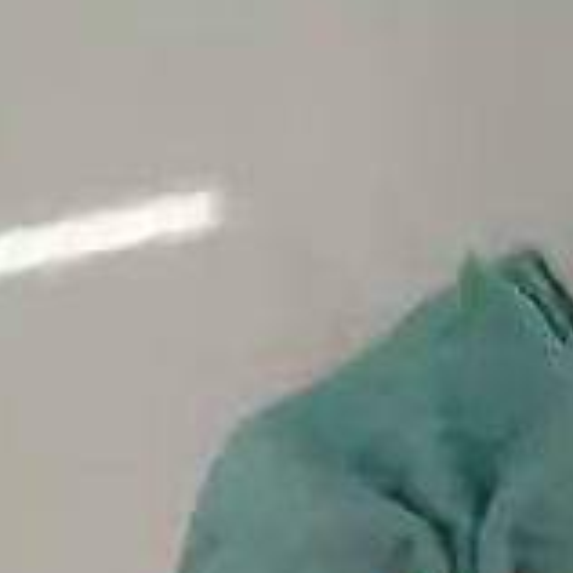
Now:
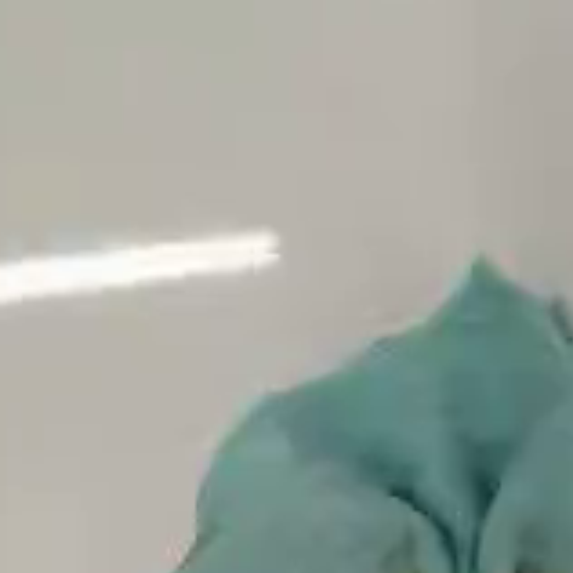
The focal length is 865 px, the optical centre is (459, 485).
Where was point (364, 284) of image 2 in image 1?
[127, 96]
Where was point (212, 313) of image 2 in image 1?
out of view
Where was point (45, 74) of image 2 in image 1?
out of view
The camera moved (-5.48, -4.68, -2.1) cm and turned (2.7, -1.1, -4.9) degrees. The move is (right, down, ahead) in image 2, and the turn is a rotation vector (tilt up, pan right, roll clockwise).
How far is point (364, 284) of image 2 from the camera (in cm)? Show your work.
Same point in image 1: (127, 96)
Lens distortion: small
With the camera's turn undone = (127, 96) rotated by (-2.7, 1.1, 4.9) degrees = (184, 121)
Shift in x = 184 - 364 = -180 px
Pixels from centre = 184 - 459 = -275 px
Depth = (focal length * move right - pixels from centre * move ahead) / shift = (865 * (-5.48) - (-275) * (-2.1)) / (-180) = (-4740.2 - 577.5) / (-180) = -5317.7 / (-180) = 29.5 cm
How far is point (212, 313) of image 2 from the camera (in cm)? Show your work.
Same point in image 1: out of view, so can't triangulate
Depth by eye ≈ 30.7 cm
